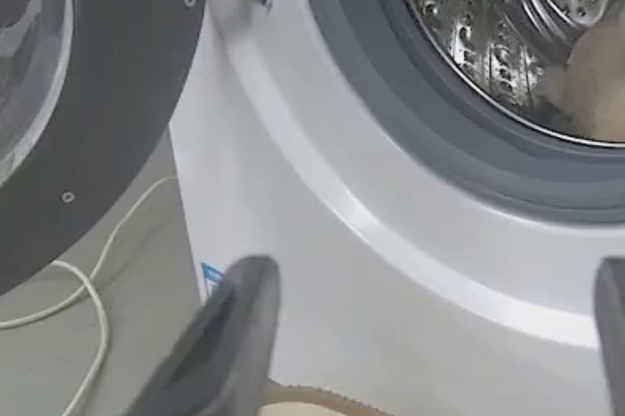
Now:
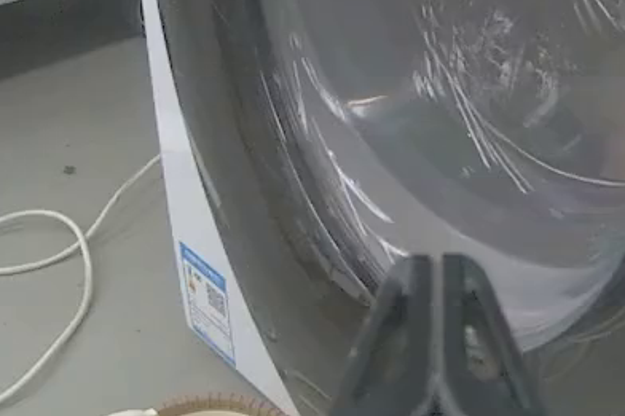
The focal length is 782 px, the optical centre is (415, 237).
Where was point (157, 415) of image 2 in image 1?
hidden
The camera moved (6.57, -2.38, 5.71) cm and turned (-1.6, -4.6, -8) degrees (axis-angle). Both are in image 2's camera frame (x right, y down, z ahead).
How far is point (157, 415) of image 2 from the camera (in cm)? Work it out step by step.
Same point in image 1: hidden, so can't triangulate
Depth by eye ≈ 52.3 cm
